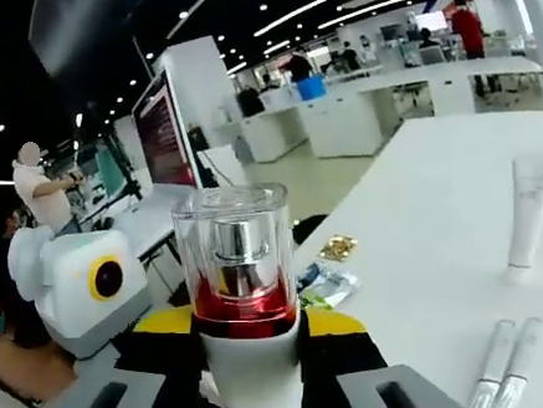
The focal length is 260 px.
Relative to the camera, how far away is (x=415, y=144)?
0.765 m

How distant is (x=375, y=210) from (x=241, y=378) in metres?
0.528

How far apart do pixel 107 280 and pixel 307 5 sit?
18.889 feet

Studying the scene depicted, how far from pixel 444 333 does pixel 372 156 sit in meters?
2.698

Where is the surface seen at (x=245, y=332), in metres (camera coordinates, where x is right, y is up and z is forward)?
(-0.008, -0.045, 0.083)

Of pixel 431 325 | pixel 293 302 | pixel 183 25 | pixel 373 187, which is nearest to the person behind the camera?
pixel 293 302

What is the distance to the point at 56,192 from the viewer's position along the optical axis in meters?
1.511

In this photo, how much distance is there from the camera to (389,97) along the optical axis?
2.937m

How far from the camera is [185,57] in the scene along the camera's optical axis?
12.850 ft

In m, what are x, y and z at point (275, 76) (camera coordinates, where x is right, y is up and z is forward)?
(0.116, 2.715, 5.162)

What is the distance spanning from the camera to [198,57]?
4.026 meters

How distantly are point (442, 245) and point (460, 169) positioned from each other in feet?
0.928

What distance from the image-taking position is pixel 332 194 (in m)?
2.301

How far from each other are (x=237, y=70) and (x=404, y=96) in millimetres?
3480

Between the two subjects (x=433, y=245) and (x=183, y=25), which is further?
(x=183, y=25)

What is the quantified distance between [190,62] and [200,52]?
287mm

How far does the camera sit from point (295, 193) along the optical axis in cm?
261.7

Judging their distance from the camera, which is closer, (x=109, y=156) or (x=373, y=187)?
(x=373, y=187)

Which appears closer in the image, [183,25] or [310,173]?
[310,173]

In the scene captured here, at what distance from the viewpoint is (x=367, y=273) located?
409 millimetres

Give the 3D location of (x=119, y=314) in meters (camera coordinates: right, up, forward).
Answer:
(-0.091, -0.069, 0.132)

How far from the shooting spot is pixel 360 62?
4.948 m

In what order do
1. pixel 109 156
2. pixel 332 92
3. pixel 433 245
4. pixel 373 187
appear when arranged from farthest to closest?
pixel 332 92
pixel 109 156
pixel 373 187
pixel 433 245
